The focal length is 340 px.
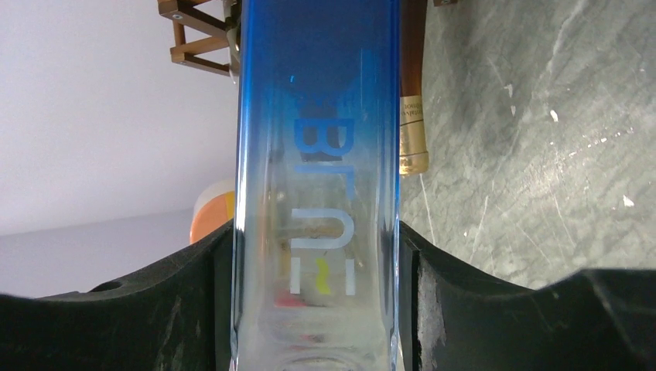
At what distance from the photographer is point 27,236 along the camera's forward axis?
2.931 ft

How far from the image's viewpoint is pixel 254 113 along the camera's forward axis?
0.124 m

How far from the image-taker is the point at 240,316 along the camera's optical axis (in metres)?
0.113

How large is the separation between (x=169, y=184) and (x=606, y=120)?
935 millimetres

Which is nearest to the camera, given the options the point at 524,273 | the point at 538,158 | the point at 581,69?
the point at 581,69

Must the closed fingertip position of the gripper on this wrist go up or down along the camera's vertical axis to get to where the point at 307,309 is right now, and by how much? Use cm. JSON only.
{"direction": "down", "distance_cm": 2.4}

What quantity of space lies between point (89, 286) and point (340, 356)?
101.1 centimetres

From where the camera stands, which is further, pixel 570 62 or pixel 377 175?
pixel 570 62

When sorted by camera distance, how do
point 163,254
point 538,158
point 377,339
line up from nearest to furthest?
point 377,339 → point 538,158 → point 163,254

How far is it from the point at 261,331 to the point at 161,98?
66.3 centimetres

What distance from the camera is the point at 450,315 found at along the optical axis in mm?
72

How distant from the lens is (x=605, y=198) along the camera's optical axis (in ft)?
0.641

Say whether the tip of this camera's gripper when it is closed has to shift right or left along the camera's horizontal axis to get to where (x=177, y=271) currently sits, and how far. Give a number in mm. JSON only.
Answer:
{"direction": "left", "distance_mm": 34}

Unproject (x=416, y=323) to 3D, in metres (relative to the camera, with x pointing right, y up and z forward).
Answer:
(0.025, -0.043, 0.103)

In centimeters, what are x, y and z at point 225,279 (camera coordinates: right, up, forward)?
(-3.6, -3.1, 11.0)

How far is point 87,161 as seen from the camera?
748 millimetres

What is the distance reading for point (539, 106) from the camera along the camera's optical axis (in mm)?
227

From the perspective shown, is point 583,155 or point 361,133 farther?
point 583,155

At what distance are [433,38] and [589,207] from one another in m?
0.200

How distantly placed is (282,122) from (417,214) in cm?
28.0

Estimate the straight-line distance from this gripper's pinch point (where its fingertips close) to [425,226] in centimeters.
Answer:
24.0

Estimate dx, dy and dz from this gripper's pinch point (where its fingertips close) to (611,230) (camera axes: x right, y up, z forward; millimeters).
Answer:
(169, -9, 45)

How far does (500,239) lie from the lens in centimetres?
27.1

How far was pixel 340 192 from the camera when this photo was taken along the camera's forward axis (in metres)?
0.119

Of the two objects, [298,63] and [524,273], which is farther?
[524,273]

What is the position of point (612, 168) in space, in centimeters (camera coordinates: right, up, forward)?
(16.0, 0.9, 19.1)

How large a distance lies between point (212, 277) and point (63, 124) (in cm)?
74.7
